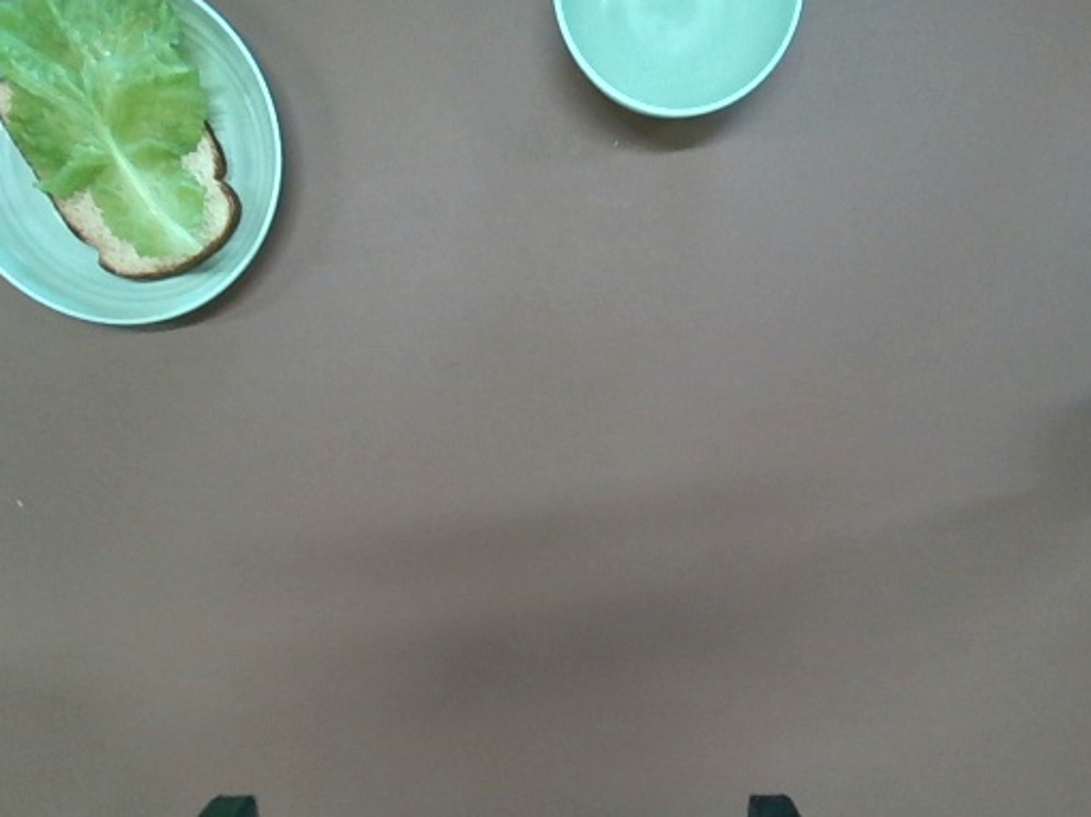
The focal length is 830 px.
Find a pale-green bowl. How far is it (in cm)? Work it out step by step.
Pixel: (671, 46)
Edges: (569, 47), (787, 47)
Apparent size = 787 − 569 = 218 px
Real size ≈ 12.0 cm
Distance = focal length × real size / apparent size = 830 × 12.0 / 218 = 45.7 cm
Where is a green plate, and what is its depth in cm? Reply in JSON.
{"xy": [9, 221], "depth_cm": 49.7}
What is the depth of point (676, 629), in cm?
56.8
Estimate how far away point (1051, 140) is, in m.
0.509
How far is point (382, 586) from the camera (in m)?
0.559
